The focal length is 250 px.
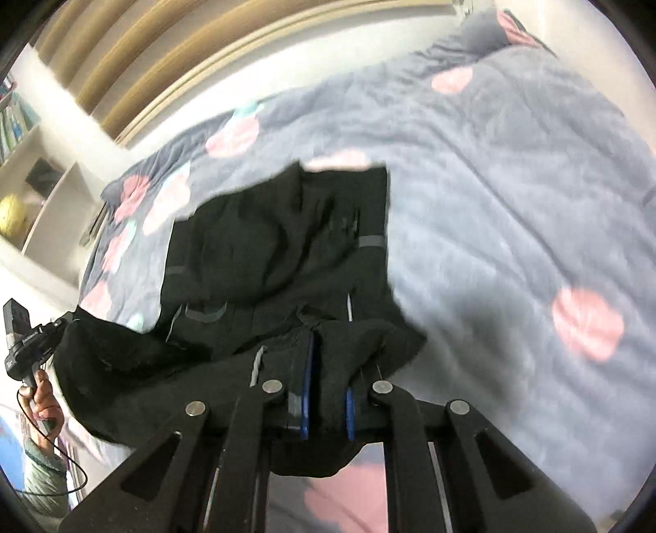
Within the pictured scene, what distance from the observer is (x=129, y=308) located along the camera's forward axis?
559 millimetres

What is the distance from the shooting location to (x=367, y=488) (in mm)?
224

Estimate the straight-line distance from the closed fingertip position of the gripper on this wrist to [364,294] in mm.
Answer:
204

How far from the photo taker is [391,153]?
45.6 centimetres

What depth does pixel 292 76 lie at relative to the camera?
2.194ft

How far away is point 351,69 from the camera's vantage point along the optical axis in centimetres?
64.7

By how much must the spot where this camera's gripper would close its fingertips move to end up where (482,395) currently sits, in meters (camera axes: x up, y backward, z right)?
(-0.111, -0.109, 0.186)

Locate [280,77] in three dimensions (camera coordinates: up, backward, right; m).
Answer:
(0.676, -0.668, -0.160)

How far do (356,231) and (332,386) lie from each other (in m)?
0.326

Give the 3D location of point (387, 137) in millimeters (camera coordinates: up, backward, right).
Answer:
(291, -477, 129)

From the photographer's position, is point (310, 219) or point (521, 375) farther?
point (310, 219)

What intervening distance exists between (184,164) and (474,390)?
41.54 inches

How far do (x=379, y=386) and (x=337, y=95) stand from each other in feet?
2.537

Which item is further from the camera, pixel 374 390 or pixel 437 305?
pixel 437 305

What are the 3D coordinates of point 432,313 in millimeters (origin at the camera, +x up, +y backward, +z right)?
(-53, -310, 138)

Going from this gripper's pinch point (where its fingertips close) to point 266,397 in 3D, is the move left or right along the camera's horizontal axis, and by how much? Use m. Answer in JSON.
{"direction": "left", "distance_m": 0.021}

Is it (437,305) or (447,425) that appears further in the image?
(437,305)

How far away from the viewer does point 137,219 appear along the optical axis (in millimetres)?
777

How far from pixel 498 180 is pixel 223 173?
2.225 ft

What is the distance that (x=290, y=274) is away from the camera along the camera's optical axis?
387mm

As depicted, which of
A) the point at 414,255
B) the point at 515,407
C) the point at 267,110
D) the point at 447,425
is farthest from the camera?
the point at 267,110

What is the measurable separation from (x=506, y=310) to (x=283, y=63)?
2.984 feet

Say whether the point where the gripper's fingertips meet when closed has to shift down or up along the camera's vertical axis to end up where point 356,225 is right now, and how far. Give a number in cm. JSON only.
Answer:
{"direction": "up", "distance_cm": 11.4}

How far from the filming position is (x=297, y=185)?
444 mm

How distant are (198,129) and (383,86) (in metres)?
0.705

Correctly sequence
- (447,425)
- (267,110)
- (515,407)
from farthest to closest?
(267,110) → (515,407) → (447,425)

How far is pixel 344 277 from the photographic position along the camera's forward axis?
353 mm
